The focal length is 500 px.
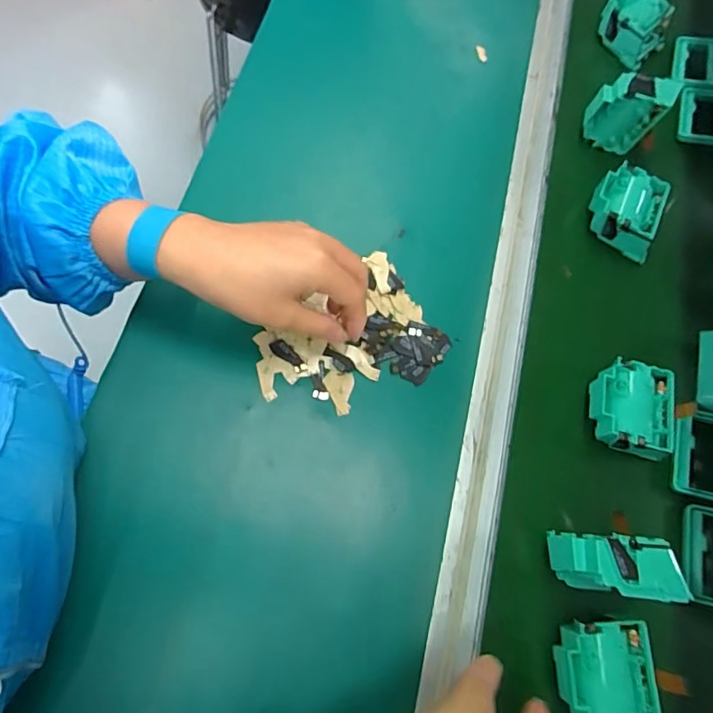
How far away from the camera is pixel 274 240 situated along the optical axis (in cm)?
33.5

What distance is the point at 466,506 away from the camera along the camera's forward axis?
411 mm

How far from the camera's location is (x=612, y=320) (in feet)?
1.648

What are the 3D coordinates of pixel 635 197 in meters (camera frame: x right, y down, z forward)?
(0.283, -0.161, 0.512)

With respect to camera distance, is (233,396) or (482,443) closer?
(482,443)

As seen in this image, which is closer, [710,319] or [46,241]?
[46,241]

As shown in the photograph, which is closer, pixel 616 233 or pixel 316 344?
pixel 316 344

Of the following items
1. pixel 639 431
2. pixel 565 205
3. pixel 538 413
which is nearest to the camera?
pixel 639 431

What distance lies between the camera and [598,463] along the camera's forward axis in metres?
0.460

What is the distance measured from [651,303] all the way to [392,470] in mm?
434

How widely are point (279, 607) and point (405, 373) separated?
0.348m

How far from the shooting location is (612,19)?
60.6 cm

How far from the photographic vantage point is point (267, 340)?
42.9 centimetres

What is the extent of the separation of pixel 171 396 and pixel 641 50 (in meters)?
0.822

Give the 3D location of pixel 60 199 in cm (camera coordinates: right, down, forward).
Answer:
(-18.7, -9.9, 31.6)

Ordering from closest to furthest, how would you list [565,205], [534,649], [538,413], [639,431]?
[534,649] → [639,431] → [538,413] → [565,205]

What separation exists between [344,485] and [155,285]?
1.541 feet

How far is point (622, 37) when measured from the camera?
610 millimetres

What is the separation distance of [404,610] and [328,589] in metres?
0.100

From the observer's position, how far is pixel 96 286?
353mm

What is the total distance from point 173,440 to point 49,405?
570mm

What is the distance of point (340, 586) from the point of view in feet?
2.102

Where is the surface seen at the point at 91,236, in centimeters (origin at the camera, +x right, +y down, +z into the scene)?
(-17.2, -7.8, 32.4)
